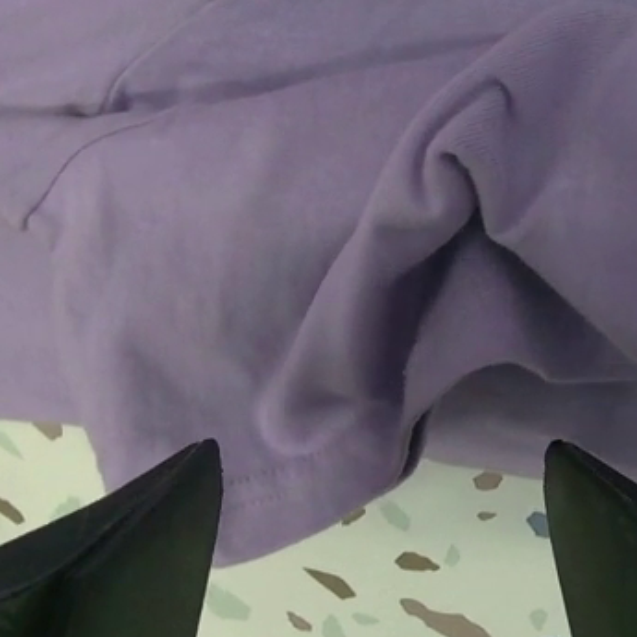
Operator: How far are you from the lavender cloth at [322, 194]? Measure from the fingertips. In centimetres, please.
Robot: 5.7 centimetres
